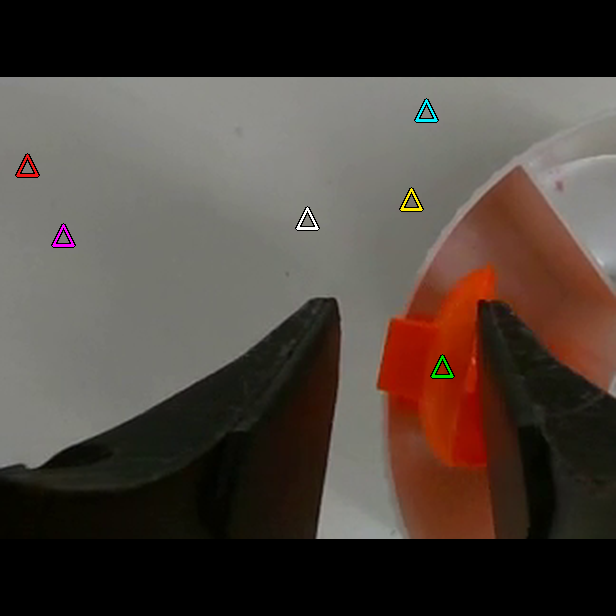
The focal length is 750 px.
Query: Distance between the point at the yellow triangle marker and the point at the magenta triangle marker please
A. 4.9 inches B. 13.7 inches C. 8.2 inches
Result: A. 4.9 inches
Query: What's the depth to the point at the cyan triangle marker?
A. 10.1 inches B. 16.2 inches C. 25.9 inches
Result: A. 10.1 inches
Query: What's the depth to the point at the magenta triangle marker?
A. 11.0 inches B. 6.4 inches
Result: A. 11.0 inches
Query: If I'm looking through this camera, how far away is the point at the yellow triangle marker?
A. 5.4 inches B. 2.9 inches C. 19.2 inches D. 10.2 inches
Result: D. 10.2 inches
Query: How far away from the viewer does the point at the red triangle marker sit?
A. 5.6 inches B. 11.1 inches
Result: B. 11.1 inches
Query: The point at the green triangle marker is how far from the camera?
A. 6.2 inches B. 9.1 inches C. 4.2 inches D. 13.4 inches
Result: A. 6.2 inches
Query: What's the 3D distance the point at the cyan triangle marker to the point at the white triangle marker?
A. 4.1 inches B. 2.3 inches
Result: B. 2.3 inches
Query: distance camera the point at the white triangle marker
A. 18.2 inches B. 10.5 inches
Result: B. 10.5 inches
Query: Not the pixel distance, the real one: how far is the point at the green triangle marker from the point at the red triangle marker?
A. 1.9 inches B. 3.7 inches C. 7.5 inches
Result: C. 7.5 inches
